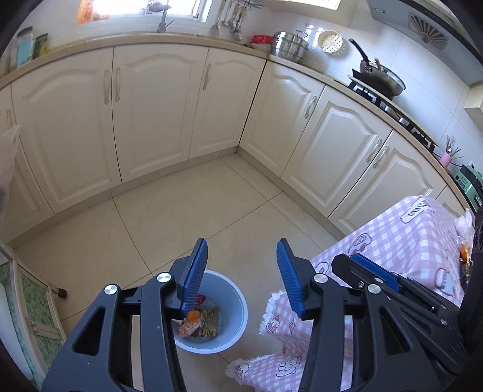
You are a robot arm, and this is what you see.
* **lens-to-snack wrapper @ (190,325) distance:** 508 mm.
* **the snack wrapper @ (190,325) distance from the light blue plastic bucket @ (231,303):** 181 mm.
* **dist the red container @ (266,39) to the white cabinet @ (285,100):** 763 mm.
